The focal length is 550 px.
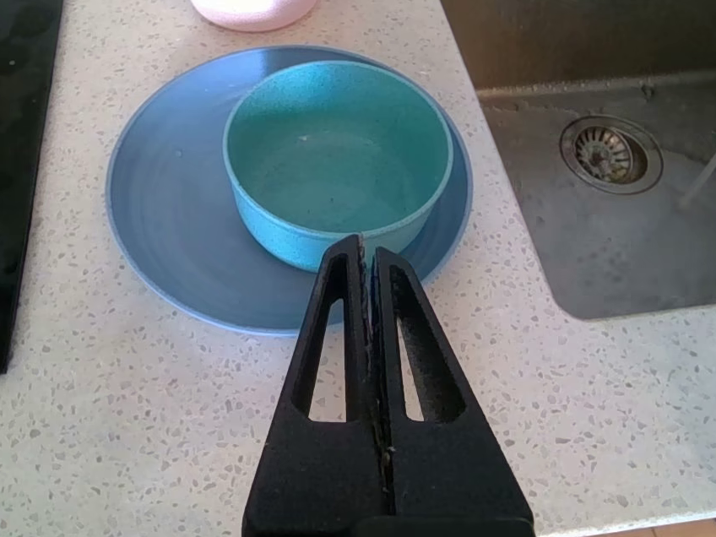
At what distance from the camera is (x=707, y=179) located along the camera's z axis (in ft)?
2.122

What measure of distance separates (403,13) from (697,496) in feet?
1.163

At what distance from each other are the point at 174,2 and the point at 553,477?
0.397m

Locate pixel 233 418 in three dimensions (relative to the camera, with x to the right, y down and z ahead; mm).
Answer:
(-58, 69, 247)

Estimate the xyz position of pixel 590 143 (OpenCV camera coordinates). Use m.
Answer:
(0.266, -0.143, 0.660)

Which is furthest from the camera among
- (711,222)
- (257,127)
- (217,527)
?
(711,222)

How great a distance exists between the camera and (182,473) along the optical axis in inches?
9.16

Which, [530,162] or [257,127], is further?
[530,162]

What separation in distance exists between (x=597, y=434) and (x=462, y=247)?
113 millimetres

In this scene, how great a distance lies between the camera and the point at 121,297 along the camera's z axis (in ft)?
0.891

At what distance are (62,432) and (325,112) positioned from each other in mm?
220

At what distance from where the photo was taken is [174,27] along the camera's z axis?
0.386 meters

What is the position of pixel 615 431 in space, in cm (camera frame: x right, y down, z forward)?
(11.9, 7.6, 26.5)

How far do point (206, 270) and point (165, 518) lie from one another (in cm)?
11.7

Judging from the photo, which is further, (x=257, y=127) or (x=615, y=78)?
(x=615, y=78)

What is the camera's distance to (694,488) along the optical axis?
25.6 cm

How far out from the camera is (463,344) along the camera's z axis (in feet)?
0.917

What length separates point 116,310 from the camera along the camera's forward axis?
267mm

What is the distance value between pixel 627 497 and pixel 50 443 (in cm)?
25.8

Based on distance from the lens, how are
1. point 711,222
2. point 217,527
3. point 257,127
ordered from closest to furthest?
1. point 217,527
2. point 257,127
3. point 711,222

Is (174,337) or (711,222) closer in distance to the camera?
(174,337)

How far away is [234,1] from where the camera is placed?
37.1cm

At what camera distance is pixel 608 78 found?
723 mm
